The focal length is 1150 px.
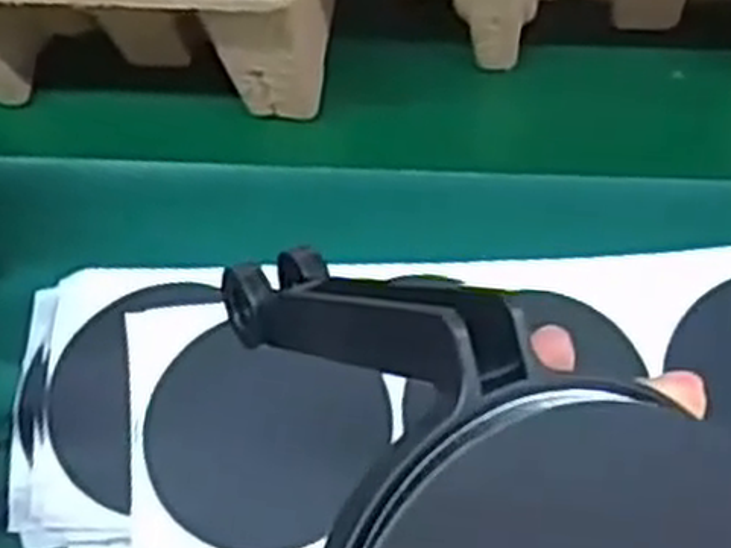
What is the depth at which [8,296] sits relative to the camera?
0.510 m

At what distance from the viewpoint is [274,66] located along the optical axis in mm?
492

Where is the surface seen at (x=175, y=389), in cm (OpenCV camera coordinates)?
(-7.4, 4.5, 45.5)

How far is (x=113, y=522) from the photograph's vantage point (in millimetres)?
443

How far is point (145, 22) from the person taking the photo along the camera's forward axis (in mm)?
529

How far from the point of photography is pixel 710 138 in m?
0.542

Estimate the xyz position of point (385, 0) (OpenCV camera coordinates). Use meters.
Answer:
(0.010, -0.132, 0.552)

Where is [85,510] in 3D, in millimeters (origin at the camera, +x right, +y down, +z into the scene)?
(-107, 91, 446)

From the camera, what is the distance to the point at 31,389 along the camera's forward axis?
47.3 centimetres

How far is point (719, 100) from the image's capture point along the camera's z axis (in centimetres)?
53.4

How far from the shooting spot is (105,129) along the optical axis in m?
0.571

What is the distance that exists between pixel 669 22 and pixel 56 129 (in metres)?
0.297

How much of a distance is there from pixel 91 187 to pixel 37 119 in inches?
2.16

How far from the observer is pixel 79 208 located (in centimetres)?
52.9

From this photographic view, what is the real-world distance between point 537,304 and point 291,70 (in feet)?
0.485
